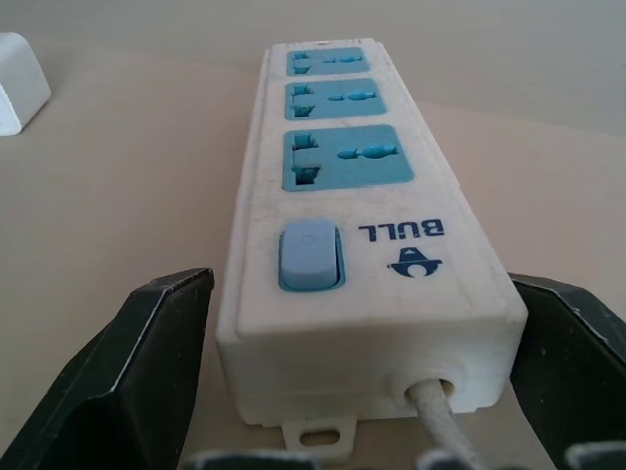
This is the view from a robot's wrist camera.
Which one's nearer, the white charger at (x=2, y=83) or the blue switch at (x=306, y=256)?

The blue switch.

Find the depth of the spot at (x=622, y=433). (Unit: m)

0.060 m.

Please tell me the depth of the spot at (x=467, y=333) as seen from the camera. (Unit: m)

0.074 m.

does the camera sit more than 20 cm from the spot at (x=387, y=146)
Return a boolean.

False

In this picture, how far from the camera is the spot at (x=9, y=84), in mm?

204 mm.

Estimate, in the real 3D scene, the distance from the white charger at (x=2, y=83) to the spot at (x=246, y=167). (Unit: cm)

16.1 cm.

